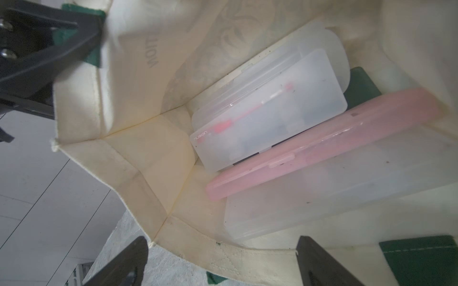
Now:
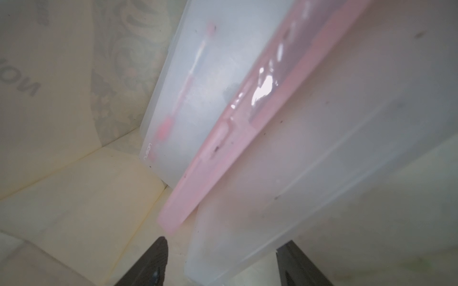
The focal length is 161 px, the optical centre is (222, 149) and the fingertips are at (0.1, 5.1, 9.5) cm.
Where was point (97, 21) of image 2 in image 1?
[207, 32]
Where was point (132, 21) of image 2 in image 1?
[226, 39]
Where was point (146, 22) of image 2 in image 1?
[234, 44]
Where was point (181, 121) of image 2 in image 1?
[235, 126]
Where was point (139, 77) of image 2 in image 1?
[206, 73]
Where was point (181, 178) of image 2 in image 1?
[245, 169]
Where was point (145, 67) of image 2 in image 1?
[214, 69]
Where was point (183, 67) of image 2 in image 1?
[258, 97]
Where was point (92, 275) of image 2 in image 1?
[165, 206]
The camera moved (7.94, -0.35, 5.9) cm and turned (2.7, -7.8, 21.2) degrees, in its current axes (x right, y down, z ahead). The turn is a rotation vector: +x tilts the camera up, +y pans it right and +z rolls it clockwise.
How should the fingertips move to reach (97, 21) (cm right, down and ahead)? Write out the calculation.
Match in image 1: (207, 32)
Lens distortion: small
Without the rotation = (207, 32) rotated by (-2.7, 7.8, -21.2) degrees = (191, 54)
Shift in x = 191 - 97 = 94 px
Pixels from centre = 191 - 222 = -31 px
Depth = (focal length · move right - pixels from centre · move ahead) / shift = (161 · 7.94 - (-31) · 5.9) / 94 = (1278.34 - (-182.9)) / 94 = 1461.24 / 94 = 15.5 cm
Right of the camera ≈ -12.1 cm
Down from the camera ≈ -11.6 cm
From the fingertips = (right, down, depth) - fingertips = (-12.1, -11.6, 15.5) - (0.1, 5.1, 9.5) = (-12.2, -16.7, 6.0) cm
Would closing now pinch that exact spot? no
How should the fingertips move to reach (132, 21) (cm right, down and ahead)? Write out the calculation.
Match in image 1: (226, 39)
Lens distortion: small
Without the rotation = (226, 39) rotated by (-2.7, 7.8, -21.2) degrees = (210, 52)
Shift in x = 210 - 132 = 78 px
Pixels from centre = 210 - 222 = -12 px
Depth = (focal length · move right - pixels from centre · move ahead) / shift = (161 · 7.94 - (-12) · 5.9) / 78 = (1278.34 - (-70.8)) / 78 = 1349.14 / 78 = 17.3 cm
Right of the camera ≈ -9.8 cm
Down from the camera ≈ -13.0 cm
From the fingertips = (right, down, depth) - fingertips = (-9.8, -13.0, 17.3) - (0.1, 5.1, 9.5) = (-9.9, -18.1, 7.8) cm
Would closing now pinch that exact spot? no
